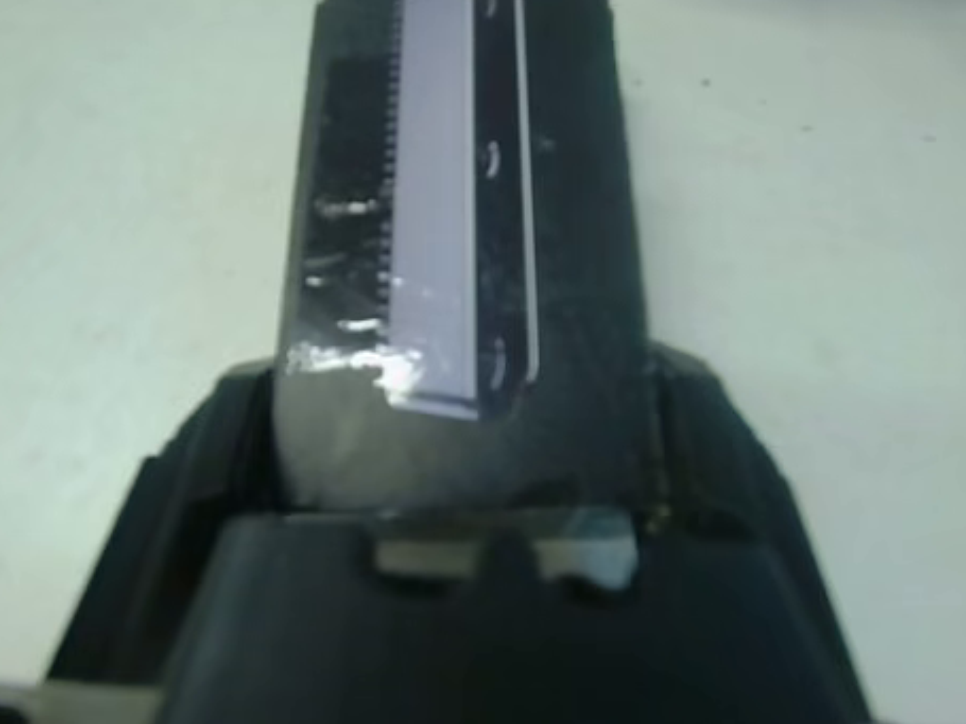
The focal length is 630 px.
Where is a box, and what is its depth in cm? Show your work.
Position in the image: (463, 359)
Opposite edges: (294, 222), (634, 219)
Apparent size = sqrt((634 - 294)^2 + (222 - 219)^2) = 340 px
Physical size ≈ 5.4 cm
Distance from the camera = focal length * physical size / apparent size = 630 * 5.4 / 340 = 10.0 cm
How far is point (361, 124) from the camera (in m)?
0.108
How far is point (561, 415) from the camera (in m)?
0.087
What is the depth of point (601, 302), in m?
0.093
